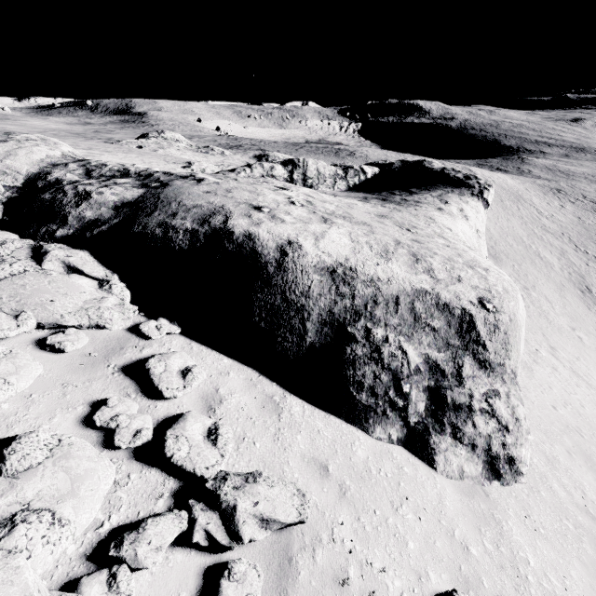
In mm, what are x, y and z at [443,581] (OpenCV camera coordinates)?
(1951, 3797, 3990)

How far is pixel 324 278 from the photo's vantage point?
645 cm

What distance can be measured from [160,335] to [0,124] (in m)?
76.7

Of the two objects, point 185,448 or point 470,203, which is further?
point 470,203

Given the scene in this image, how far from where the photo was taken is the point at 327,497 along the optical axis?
4402mm

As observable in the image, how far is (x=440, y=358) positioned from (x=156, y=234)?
6.79m

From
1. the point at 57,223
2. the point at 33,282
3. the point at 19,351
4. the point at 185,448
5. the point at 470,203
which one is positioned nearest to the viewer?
the point at 185,448

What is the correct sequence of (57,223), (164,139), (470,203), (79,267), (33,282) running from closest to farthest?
(33,282)
(79,267)
(57,223)
(470,203)
(164,139)

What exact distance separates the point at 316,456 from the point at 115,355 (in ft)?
12.7

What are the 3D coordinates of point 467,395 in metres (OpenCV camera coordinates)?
(3.54, 2.04, 6.24)

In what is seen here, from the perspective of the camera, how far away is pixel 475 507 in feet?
17.1

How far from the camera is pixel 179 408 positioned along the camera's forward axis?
476 centimetres

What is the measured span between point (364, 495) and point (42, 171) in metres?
12.4

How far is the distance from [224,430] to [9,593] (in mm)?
2399

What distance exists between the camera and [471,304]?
22.6 feet

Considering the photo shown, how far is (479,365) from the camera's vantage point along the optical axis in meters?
6.56

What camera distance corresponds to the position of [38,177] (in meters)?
9.10

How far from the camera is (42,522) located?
2838mm

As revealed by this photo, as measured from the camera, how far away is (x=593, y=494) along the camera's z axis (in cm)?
697

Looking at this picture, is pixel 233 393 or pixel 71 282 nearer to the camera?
pixel 233 393

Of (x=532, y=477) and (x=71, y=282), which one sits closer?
(x=71, y=282)

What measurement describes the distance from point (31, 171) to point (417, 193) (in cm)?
1773

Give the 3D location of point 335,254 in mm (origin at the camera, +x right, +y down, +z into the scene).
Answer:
(853, -980, 6742)
